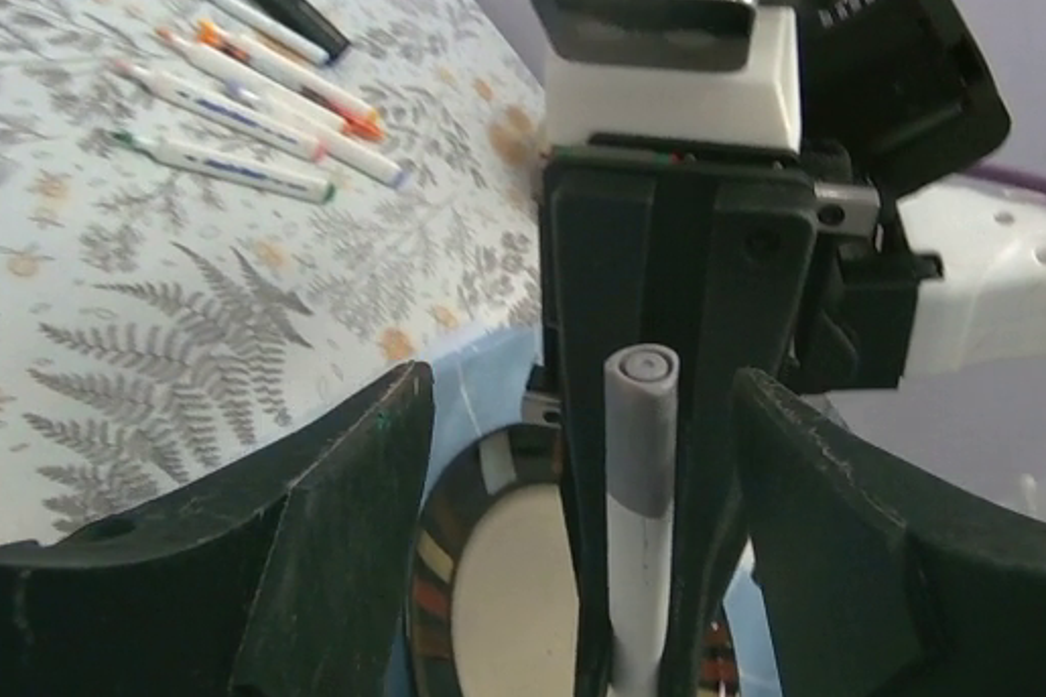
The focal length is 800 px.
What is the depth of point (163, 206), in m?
0.367
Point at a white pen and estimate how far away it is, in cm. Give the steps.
Location: (181, 155)
Opposite edges: (107, 136), (334, 193)
Apparent size = √((334 - 107)² + (193 - 136)²) = 234 px
Physical size ≈ 11.3 cm
Distance from the camera = focal length × physical size / apparent size = 800 × 11.3 / 234 = 38.6 cm
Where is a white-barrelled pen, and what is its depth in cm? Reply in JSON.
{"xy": [226, 3], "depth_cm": 45.9}
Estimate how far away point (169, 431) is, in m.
0.317
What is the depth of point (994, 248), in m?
0.278
